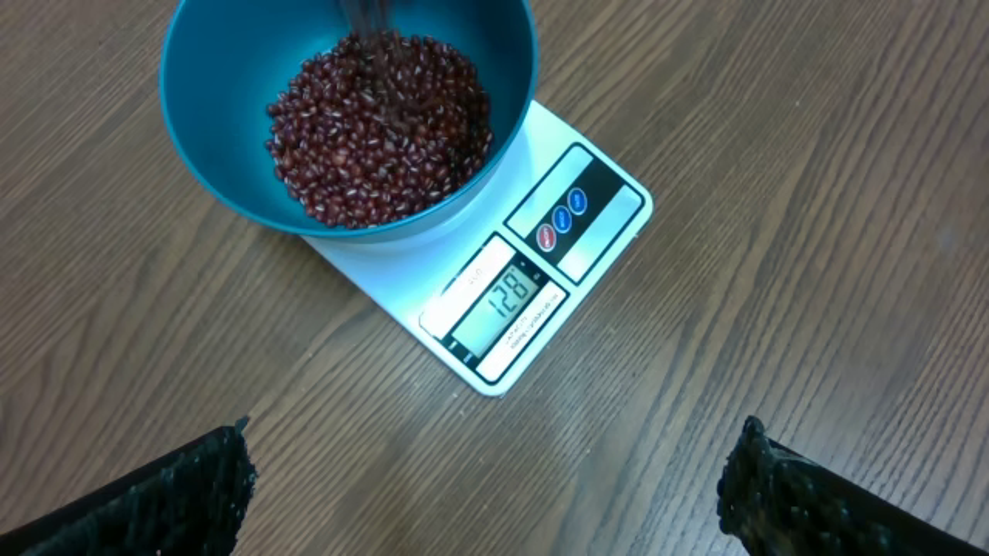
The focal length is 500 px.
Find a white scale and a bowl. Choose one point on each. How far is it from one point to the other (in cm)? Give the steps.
White scale: at (482, 283), depth: about 28.1 cm
Bowl: at (238, 44), depth: about 25.5 cm
Offset in the image plane: about 17.5 cm
Depth offset = 28.1 - 25.5 = 2.6 cm
Distance = sqrt(offset in the image plane^2 + depth offset^2) = sqrt(17.5^2 + 2.6^2) = 17.7 cm
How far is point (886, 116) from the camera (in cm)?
32.1
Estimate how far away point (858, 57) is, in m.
0.331
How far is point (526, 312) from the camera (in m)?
0.279
